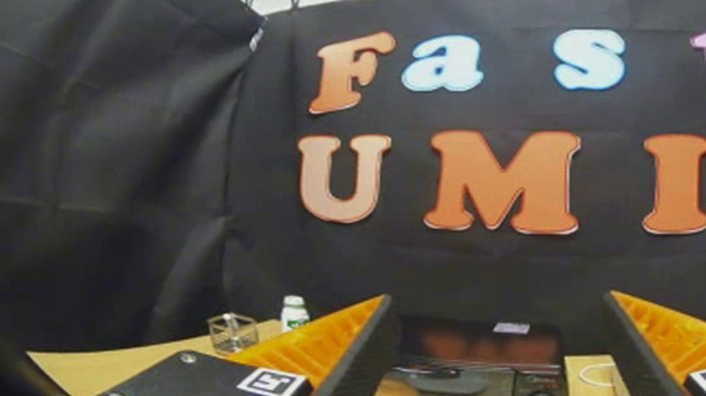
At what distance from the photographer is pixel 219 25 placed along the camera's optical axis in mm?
1303

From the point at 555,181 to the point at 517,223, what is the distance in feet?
0.50

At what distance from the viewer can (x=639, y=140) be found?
0.78 metres

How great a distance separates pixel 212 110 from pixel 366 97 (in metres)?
0.61

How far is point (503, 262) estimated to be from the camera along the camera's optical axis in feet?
3.07

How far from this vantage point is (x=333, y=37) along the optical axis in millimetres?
1259

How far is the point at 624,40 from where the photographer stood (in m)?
0.80

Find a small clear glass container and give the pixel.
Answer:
(233, 332)

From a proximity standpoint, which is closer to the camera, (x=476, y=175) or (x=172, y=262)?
(x=476, y=175)

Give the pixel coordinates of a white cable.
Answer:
(608, 365)

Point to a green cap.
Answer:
[296,312]

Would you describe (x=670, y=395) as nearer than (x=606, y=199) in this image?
Yes

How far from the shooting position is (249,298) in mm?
1378

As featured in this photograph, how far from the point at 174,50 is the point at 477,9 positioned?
99.5 cm

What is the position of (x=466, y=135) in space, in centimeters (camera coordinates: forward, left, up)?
(99.6, -28.7, 18.4)

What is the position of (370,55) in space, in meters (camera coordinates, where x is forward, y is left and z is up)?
(1.174, -0.033, 0.493)

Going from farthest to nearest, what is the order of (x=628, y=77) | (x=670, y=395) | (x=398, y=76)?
(x=398, y=76), (x=628, y=77), (x=670, y=395)

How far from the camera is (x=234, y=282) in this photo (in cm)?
141.7

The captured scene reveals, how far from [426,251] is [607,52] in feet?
2.54

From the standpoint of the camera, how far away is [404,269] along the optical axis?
3.500 ft

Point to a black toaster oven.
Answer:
(472, 395)
